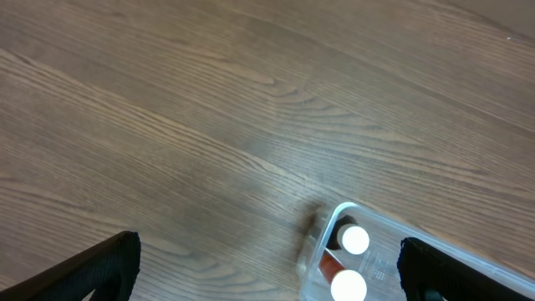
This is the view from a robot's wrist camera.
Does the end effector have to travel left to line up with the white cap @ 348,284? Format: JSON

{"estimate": false}

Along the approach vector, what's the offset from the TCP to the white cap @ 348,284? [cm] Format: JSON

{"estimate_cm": 10.6}

